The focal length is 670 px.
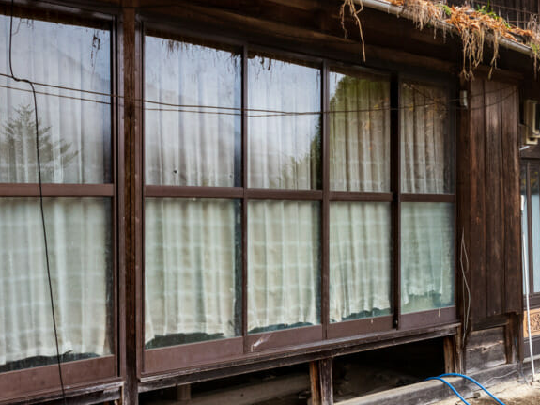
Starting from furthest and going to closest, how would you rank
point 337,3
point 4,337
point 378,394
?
point 378,394, point 337,3, point 4,337

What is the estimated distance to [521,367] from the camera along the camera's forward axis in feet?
25.1

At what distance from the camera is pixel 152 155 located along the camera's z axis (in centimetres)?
471

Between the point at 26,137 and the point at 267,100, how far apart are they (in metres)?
2.00

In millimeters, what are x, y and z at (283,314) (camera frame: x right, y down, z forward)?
(109, 903, 5483)

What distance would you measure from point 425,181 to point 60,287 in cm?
388

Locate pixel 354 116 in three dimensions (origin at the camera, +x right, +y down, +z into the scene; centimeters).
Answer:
(77, -78, 611)

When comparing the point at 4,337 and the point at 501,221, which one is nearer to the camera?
the point at 4,337

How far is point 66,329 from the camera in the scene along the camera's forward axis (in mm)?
4273

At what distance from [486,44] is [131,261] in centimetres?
443

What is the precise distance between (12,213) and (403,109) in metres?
3.85

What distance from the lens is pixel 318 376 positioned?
18.9 ft

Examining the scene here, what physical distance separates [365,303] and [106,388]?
2618 millimetres

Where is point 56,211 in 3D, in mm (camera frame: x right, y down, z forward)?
(-1326, 56, 4246)

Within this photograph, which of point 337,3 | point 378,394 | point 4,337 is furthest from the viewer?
point 378,394

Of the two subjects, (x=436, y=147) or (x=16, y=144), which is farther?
(x=436, y=147)

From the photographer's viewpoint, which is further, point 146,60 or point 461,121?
point 461,121

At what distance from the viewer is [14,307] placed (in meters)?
4.06

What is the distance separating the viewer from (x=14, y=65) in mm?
4087

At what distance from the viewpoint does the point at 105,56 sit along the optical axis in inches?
176

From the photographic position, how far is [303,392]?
682 centimetres

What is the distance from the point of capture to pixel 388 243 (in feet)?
20.9

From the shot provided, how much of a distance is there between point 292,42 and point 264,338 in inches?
94.9
